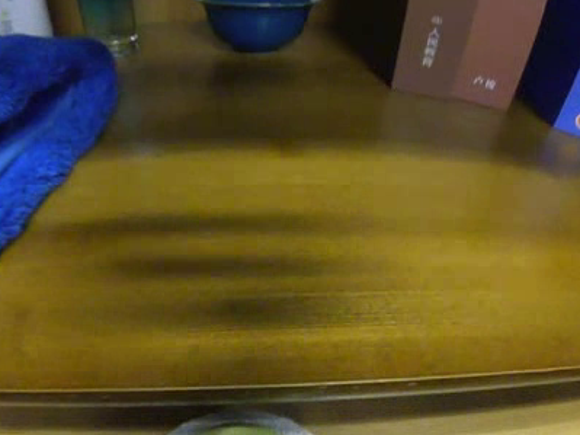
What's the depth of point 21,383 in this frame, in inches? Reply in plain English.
The camera is separated from point 21,383 by 4.2 in.
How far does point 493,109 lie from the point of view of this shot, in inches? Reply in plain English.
The z-distance from the camera to point 493,109 is 10.6 in.
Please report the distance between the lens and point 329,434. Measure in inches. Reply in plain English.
Point 329,434 appears at a camera distance of 7.8 in.
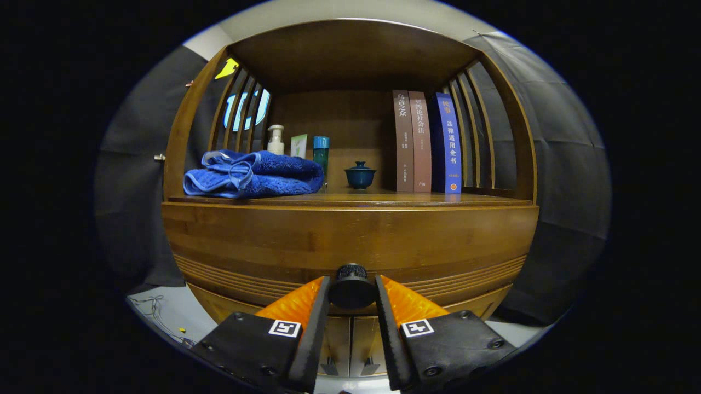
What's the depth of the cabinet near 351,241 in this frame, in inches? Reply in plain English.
The camera is separated from the cabinet near 351,241 by 6.1 in.
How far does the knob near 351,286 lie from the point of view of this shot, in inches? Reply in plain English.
The z-distance from the camera to the knob near 351,286 is 4.6 in.
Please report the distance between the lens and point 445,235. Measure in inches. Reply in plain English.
Point 445,235 appears at a camera distance of 6.2 in.
